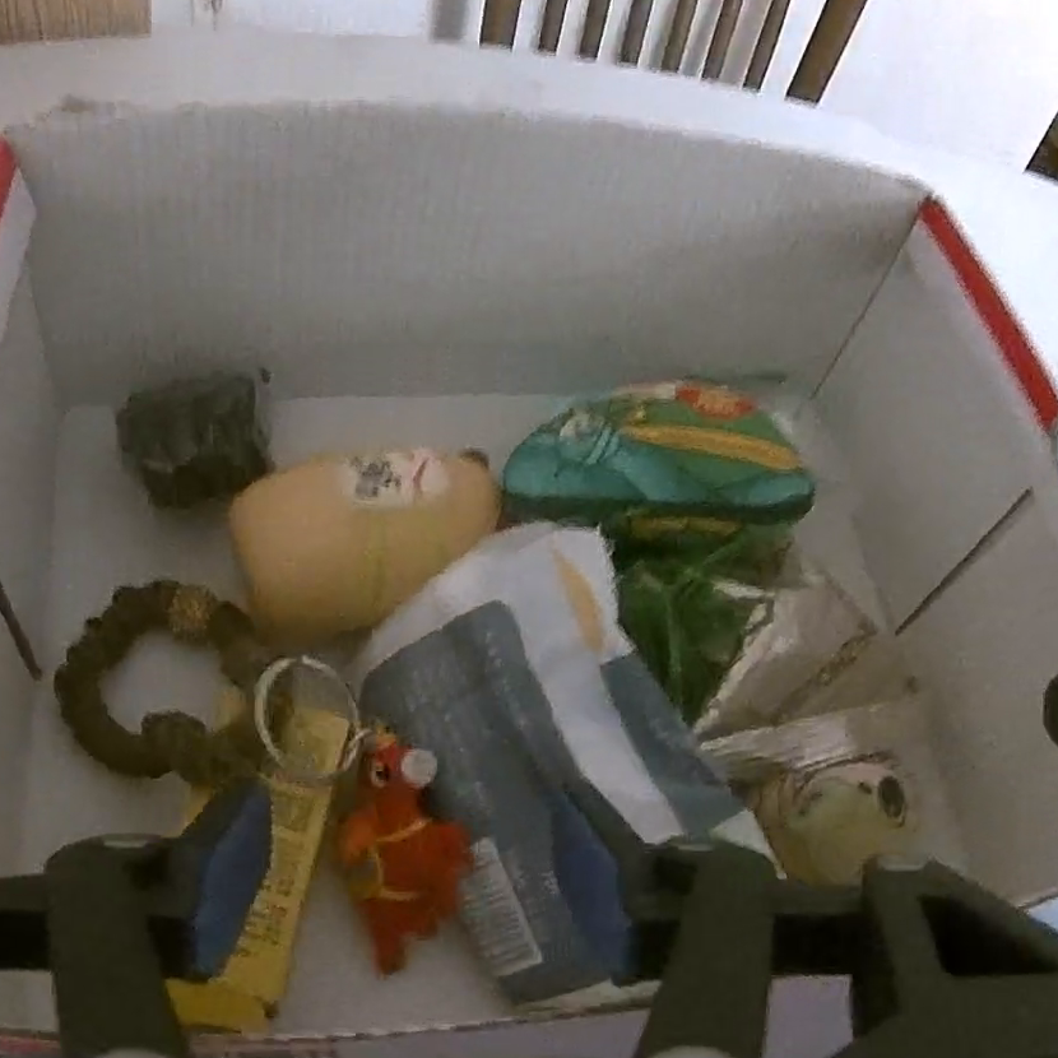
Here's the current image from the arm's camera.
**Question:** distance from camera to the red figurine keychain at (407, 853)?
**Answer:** Roughly 21.5 centimeters

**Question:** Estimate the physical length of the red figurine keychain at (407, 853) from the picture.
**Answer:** Roughly 4.8 centimeters

